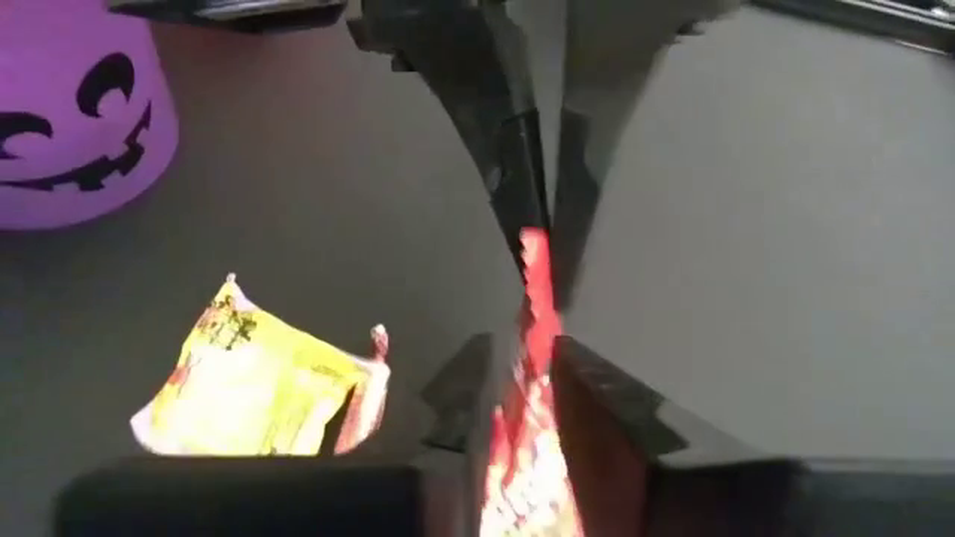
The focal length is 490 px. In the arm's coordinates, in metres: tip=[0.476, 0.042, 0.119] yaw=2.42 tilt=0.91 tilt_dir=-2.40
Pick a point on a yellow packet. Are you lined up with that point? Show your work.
Yellow packet: pixel (260, 385)
Going straight down, the gripper lands at: (471, 452)
Gap right in the image ≈ -0.088 m
Gap up in the image ≈ 0.020 m
Image right, in the arm's axes = (cos(yaw), sin(yaw)) = (cos(2.42), sin(2.42)) = (-0.751, 0.661)
Image up, in the arm's axes = (-sin(yaw), cos(yaw)) = (-0.661, -0.751)
Move = gap right × image right + gap up × image up = -0.088 × (-0.751, 0.661) + 0.020 × (-0.661, -0.751) = (0.053, -0.073) m
Goal = tip + move = (0.476, 0.042) + (0.053, -0.073) = (0.529, -0.031) m
Distance to move = √(0.053² + (-0.073)²) = 0.090 m
Lined up (within 0.02 m)? 0.090 ≥ 0.02, so no
